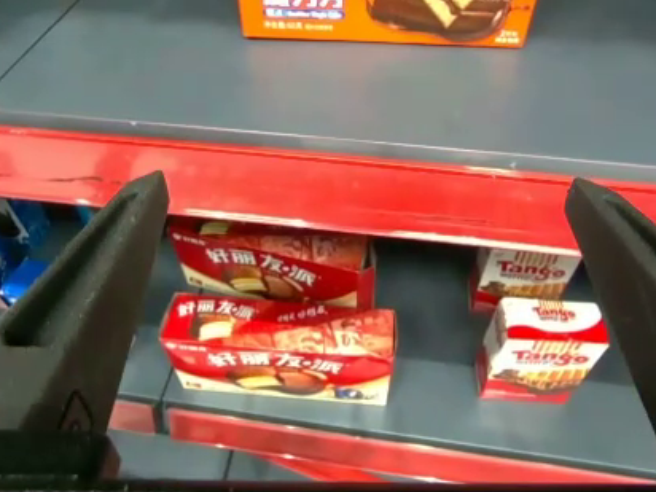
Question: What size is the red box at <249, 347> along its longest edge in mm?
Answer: About 235 millimeters.

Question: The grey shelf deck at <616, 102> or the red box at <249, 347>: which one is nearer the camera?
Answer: The grey shelf deck.

